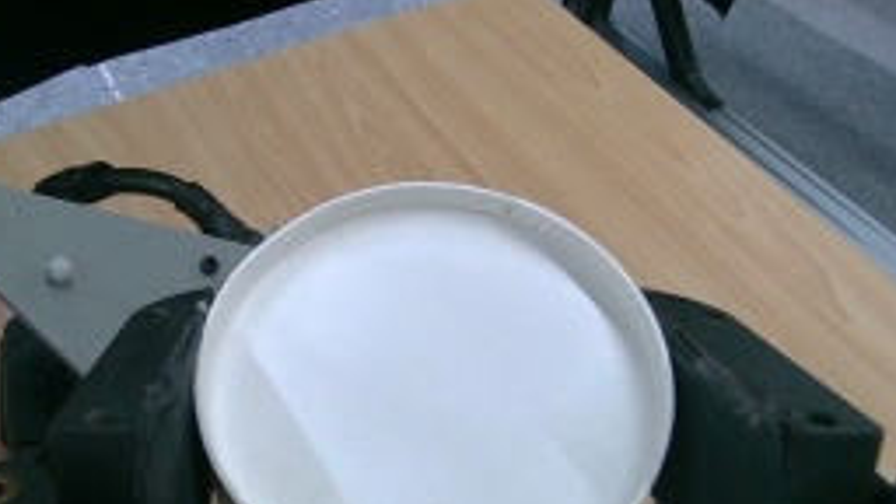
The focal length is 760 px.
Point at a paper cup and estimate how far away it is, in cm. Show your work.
Pixel: (435, 372)
Opposite edges: (208, 451), (663, 451)
Apparent size = 663 - 208 = 455 px
Physical size ≈ 4.4 cm
Depth = focal length * physical size / apparent size = 760 * 4.4 / 455 = 7.3 cm
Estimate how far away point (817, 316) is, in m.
0.417
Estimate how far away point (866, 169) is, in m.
1.345
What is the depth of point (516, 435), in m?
0.077
